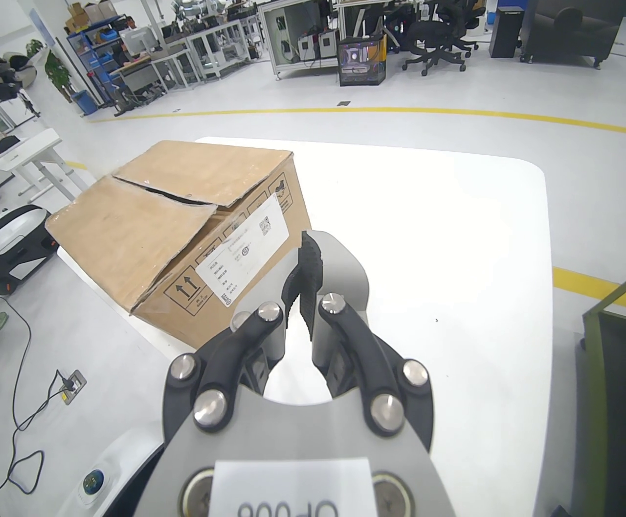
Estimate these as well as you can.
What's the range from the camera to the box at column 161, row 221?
25.3 centimetres
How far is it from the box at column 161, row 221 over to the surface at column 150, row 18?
646.3 centimetres
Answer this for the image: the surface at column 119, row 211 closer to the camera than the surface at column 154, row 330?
yes
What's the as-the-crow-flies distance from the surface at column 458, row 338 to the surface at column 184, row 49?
612.3 centimetres
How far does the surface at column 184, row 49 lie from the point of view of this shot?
424.4 centimetres
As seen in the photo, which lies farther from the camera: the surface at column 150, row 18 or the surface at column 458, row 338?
the surface at column 150, row 18
